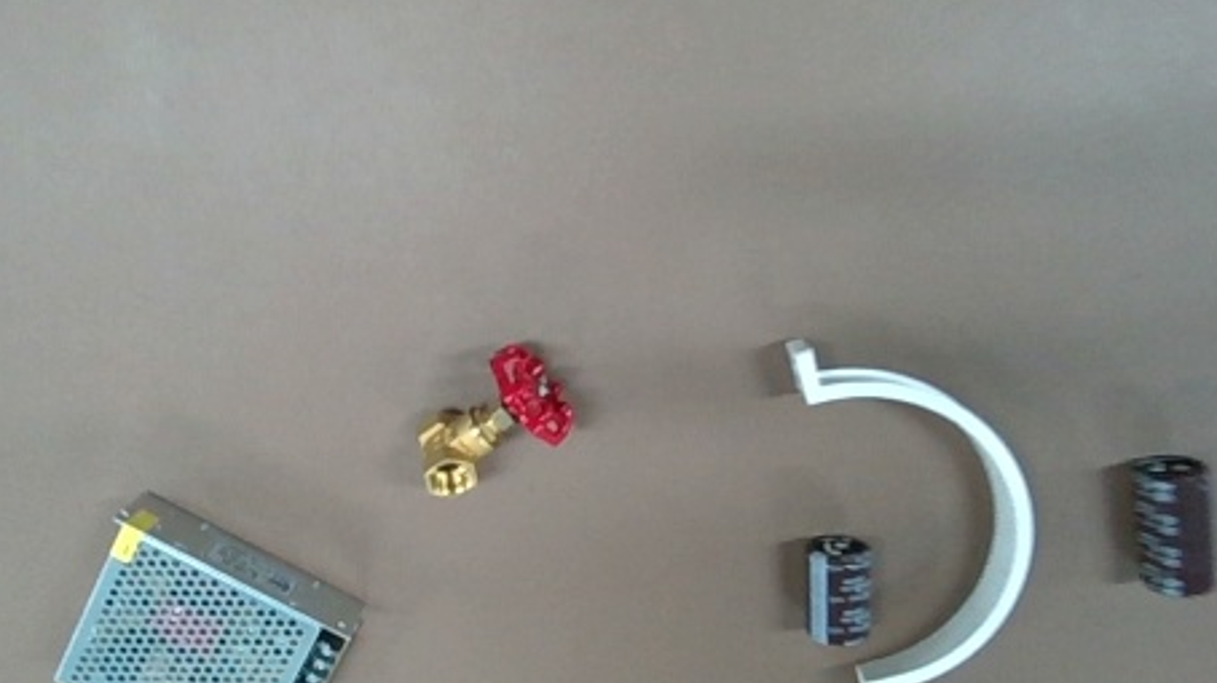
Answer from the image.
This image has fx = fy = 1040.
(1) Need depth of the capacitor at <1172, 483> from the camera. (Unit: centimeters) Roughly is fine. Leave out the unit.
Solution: 48
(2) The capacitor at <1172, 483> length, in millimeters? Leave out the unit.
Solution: 66
